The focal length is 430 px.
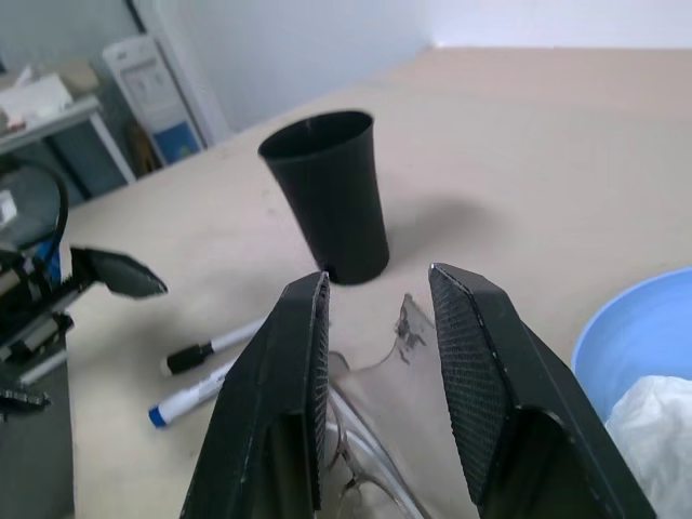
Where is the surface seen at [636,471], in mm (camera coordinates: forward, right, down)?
(152, 105, 78)

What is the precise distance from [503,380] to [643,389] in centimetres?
15.9

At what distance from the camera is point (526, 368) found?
0.06 meters

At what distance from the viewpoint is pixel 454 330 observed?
3.29 inches

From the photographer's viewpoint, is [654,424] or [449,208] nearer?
[654,424]

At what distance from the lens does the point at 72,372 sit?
352 millimetres

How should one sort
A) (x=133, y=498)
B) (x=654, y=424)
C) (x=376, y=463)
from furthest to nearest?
(x=133, y=498), (x=376, y=463), (x=654, y=424)

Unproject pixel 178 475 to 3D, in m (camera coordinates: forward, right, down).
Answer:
(0.245, -0.096, 0.127)

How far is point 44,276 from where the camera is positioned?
0.25 meters

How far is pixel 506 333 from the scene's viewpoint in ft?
0.23

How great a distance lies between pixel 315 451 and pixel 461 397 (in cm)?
3.1

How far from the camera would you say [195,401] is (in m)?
0.28

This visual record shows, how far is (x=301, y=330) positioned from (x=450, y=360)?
0.03 meters

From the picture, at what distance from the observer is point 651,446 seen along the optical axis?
0.16 meters

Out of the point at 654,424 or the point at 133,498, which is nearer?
the point at 654,424

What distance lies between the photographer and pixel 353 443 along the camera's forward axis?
0.21 meters

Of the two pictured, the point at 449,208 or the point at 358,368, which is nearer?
the point at 358,368

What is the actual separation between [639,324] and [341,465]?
168mm

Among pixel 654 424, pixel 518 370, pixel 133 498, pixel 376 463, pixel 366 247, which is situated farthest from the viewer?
pixel 366 247

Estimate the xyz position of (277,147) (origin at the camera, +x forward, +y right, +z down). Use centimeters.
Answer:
(32.9, -5.1, -8.4)

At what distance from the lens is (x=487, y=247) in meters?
0.33

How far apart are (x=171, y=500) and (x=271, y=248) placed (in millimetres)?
233
